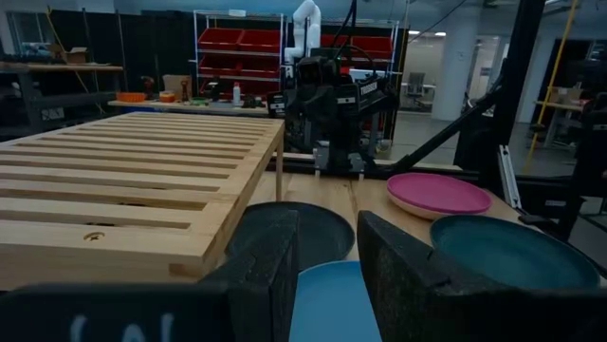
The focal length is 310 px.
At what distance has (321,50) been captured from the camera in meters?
0.649

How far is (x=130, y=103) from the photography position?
3048 millimetres

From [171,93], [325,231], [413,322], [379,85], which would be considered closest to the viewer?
[413,322]

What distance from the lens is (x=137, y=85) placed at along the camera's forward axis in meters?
3.861

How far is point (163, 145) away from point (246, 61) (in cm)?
375.8

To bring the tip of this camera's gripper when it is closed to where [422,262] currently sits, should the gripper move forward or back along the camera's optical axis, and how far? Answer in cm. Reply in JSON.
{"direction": "back", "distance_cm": 4.1}

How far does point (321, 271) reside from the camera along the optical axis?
13.93 inches

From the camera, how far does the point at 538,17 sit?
0.610m

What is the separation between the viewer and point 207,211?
6.42 inches

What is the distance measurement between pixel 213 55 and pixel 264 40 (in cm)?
64.2

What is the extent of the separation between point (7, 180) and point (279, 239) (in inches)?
7.60

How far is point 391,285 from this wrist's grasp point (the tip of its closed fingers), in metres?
0.035

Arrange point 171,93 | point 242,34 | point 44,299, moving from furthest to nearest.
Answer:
point 242,34
point 171,93
point 44,299

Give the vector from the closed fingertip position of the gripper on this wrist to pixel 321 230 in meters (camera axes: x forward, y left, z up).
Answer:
(0.388, -0.014, -0.072)

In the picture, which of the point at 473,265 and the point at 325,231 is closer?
the point at 473,265

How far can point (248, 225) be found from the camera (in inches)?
19.52

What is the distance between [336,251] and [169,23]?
427.9 cm

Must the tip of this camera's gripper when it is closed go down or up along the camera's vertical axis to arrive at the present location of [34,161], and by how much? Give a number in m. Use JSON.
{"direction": "up", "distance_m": 0.027}

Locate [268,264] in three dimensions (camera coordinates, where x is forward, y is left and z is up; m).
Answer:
(0.067, 0.008, -0.020)

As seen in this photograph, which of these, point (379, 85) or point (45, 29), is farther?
point (45, 29)

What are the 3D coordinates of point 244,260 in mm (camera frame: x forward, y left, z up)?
(69, 14, -19)

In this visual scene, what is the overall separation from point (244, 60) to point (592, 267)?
3.825 meters

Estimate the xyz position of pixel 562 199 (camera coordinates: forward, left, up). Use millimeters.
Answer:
(723, -612, -62)

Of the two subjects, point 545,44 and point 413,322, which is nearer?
point 413,322

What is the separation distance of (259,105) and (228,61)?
3.620 ft

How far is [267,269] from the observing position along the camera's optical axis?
0.212 ft

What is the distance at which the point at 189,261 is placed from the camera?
12.7 centimetres
